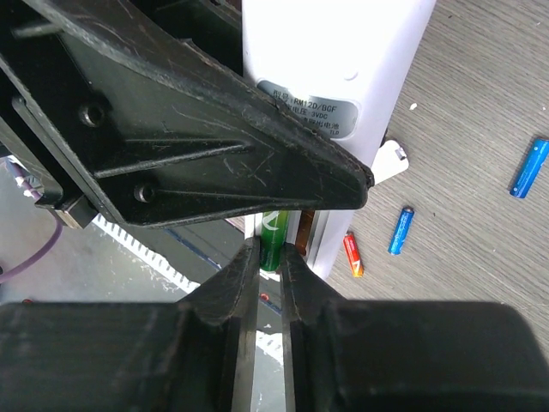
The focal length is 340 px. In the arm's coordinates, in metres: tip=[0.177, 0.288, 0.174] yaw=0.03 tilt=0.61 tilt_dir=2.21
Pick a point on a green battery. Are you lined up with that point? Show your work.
Green battery: pixel (275, 221)
Going straight down, the gripper lands at: (269, 246)
Offset right in the picture ~ 0.009 m
Offset up in the picture ~ 0.021 m
Picture right, in the arm's axes = (cos(yaw), sin(yaw)) = (cos(0.03), sin(0.03)) = (1.000, 0.030)
Picture up, in the arm's axes = (-sin(yaw), cos(yaw)) = (-0.030, 1.000)
Move = offset right * picture right + offset up * picture up = 0.009 * (1.000, 0.030) + 0.021 * (-0.030, 1.000) = (0.008, 0.021) m
New position = tip + move = (0.177, 0.288) + (0.008, 0.021) = (0.185, 0.309) m
Distance to move = sqrt(0.008**2 + 0.021**2) = 0.022 m
Lined up (within 0.02 m)? 0.022 >= 0.02, so no
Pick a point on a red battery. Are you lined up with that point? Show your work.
Red battery: pixel (352, 249)
Going straight down, the gripper lands at: (269, 246)
Offset right in the picture ~ 0.017 m
Offset up in the picture ~ -0.078 m
Picture right, in the arm's axes = (cos(yaw), sin(yaw)) = (cos(0.03), sin(0.03)) = (1.000, 0.030)
Picture up, in the arm's axes = (-sin(yaw), cos(yaw)) = (-0.030, 1.000)
Move = offset right * picture right + offset up * picture up = 0.017 * (1.000, 0.030) + (-0.078) * (-0.030, 1.000) = (0.019, -0.077) m
New position = tip + move = (0.177, 0.288) + (0.019, -0.077) = (0.196, 0.211) m
Distance to move = sqrt(0.019**2 + (-0.077)**2) = 0.079 m
Lined up (within 0.02 m)? 0.079 >= 0.02, so no
